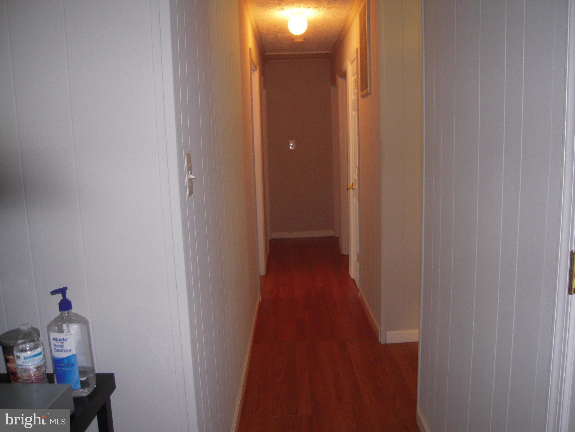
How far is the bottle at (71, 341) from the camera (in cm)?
110.2
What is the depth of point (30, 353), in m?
1.024
